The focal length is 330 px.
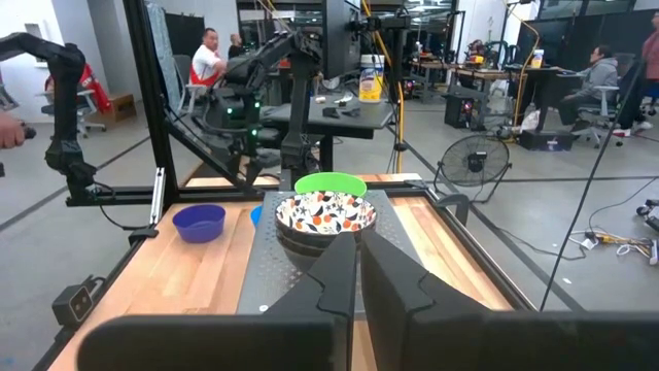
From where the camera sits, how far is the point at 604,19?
4.338 m

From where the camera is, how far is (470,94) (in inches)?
192.69

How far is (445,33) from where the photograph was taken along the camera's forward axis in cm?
553.3

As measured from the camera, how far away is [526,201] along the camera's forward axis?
289.0 centimetres

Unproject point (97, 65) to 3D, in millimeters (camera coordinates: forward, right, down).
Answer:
(5140, -3559, -1906)

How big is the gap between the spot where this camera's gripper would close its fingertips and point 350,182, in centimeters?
48.2

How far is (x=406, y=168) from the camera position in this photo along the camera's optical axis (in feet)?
11.460

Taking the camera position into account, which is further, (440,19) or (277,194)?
(440,19)

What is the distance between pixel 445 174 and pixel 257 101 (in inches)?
100.92

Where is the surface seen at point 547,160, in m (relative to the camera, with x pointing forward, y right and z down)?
(3.864, 2.583, -0.324)

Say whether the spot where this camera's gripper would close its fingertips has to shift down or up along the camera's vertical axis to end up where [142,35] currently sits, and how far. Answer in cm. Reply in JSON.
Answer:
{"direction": "up", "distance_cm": 36.4}

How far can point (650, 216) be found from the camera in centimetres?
255.1

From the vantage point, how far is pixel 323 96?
5.626 ft

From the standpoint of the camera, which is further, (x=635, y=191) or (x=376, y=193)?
(x=635, y=191)

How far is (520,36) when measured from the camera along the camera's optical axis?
4.533 m

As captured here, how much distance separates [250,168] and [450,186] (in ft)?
8.132

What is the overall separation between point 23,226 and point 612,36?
6.646 meters

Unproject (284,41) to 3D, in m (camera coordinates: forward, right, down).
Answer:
(0.764, -0.095, -0.336)

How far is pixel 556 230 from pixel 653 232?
0.698 metres

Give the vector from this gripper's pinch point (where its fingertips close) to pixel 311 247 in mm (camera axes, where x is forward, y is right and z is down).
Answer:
(246, -26, 45)

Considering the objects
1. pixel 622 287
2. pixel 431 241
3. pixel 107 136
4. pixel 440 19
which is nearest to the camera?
pixel 431 241

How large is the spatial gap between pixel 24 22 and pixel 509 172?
631.8 cm

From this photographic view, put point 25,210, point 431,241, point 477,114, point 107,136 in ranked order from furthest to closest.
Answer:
point 477,114
point 107,136
point 25,210
point 431,241

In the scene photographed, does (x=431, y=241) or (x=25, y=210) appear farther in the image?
(x=25, y=210)

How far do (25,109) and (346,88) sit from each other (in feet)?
17.199

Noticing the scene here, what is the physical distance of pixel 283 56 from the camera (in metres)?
0.761

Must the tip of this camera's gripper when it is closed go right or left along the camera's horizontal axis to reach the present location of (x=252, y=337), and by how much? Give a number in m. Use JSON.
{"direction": "left", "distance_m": 0.018}
